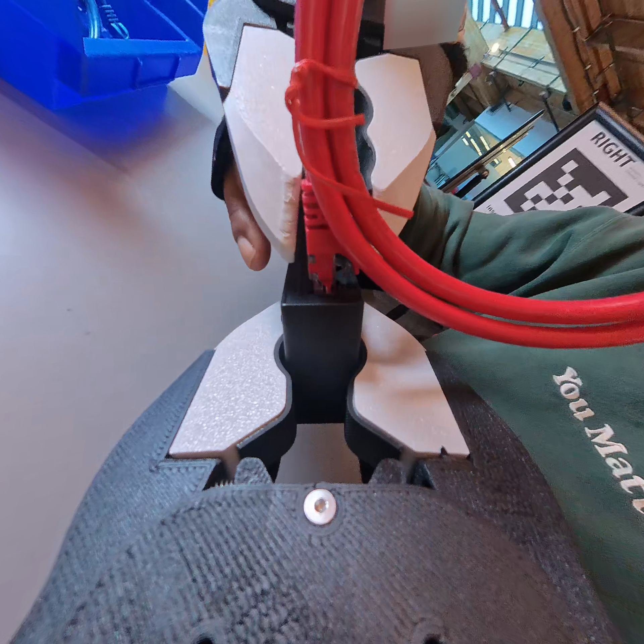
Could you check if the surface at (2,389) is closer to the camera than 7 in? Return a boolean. true
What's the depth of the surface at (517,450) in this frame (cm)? around 6.4 cm
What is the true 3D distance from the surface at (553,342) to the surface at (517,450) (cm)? around 2.8 cm
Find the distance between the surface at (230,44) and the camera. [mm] around 93 mm
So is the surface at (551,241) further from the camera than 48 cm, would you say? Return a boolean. false
